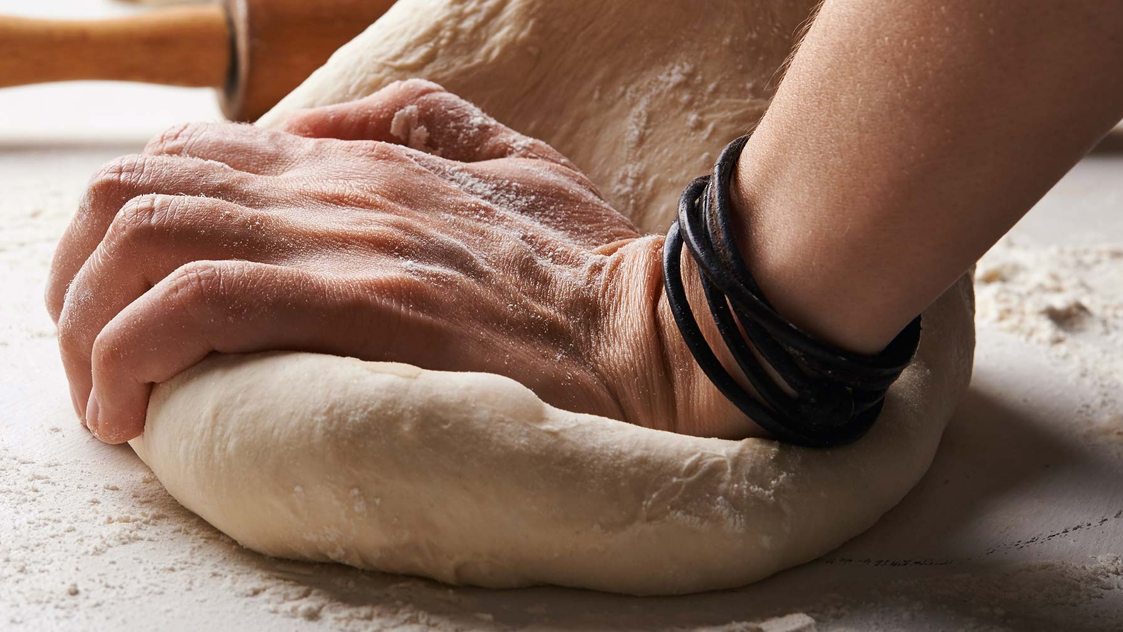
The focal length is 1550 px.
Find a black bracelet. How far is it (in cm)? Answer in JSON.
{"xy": [779, 343], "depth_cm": 32.5}
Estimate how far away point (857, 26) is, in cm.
29.3
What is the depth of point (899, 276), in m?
0.30
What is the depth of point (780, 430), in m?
0.33
